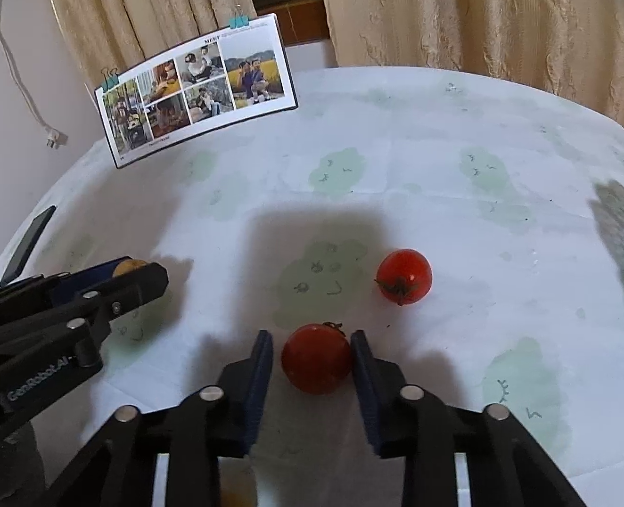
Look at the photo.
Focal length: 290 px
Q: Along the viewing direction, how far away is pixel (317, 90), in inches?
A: Roughly 15.0 inches.
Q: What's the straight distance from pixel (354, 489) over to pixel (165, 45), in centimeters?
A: About 88.2 centimeters.
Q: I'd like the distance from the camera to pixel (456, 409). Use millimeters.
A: I'd say 71 millimeters.
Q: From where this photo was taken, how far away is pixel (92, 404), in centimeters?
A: Roughly 12.1 centimeters from the viewpoint.
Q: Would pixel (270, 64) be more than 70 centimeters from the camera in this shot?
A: No
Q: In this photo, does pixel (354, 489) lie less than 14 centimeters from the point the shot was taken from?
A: Yes
